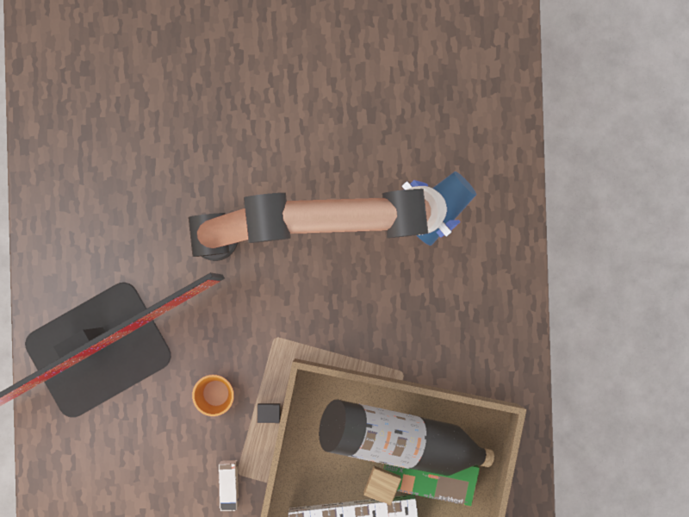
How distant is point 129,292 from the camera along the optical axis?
11.408ft

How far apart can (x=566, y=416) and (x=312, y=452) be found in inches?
37.63

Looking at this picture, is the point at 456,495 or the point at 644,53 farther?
the point at 644,53

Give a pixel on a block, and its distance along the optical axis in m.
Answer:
(381, 485), 3.335 m

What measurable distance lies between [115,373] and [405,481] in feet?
1.784

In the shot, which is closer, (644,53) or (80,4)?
(80,4)

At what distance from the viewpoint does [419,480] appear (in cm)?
338.4

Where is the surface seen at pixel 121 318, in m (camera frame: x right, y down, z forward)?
(-0.391, 0.105, 3.476)

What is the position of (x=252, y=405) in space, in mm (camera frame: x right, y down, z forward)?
(-162, 259, 3484)

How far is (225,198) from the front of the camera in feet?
11.452

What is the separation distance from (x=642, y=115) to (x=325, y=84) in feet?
3.409

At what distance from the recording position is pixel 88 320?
3.476m

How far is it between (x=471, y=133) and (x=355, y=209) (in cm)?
63.7

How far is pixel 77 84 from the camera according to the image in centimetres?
349.4

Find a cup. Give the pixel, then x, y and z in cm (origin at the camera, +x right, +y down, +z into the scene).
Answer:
(213, 395), at (-23.1, 24.2, 348.0)

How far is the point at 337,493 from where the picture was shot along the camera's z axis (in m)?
3.478

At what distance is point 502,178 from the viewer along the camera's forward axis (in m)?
3.492

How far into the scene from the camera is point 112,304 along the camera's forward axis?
11.407 feet
